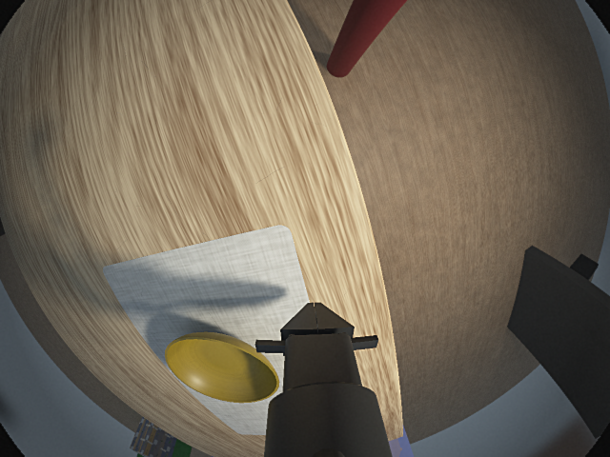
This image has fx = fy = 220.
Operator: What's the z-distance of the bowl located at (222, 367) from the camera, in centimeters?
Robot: 24
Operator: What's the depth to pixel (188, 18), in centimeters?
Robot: 12
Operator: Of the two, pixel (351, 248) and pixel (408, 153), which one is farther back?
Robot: pixel (408, 153)
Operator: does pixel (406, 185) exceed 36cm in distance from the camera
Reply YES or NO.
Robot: YES
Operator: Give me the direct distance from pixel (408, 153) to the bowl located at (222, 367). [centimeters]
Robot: 90
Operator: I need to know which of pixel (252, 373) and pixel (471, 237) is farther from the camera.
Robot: pixel (471, 237)
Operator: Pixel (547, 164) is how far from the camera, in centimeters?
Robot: 81
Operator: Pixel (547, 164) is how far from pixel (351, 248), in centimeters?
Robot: 173
